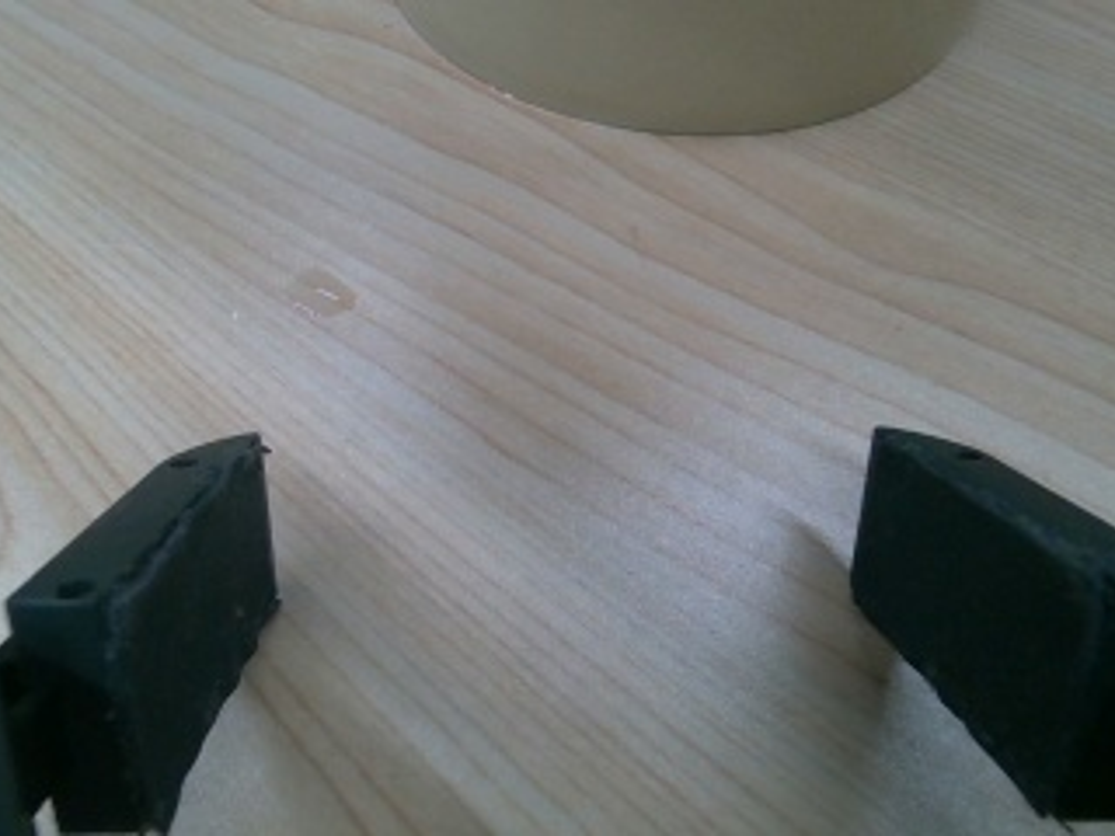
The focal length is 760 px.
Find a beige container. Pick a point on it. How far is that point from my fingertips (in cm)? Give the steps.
Where the fingertips would meet: at (560, 461), depth: about 11.2 cm
Beige container: at (653, 64), depth: about 13.3 cm
Forward = object depth - fingertip depth = 13.3 - 11.2 = 2.1 cm
Right of the fingertips: about 1.8 cm
Down from the fingertips: about -6.9 cm
Distance = sqrt(forward^2 + right^2 + down^2) = sqrt(2.1^2 + 1.8^2 + (-6.9)^2) = 7.4 cm
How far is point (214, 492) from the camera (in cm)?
7.4
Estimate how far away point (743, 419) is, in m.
0.11
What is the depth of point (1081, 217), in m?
0.13
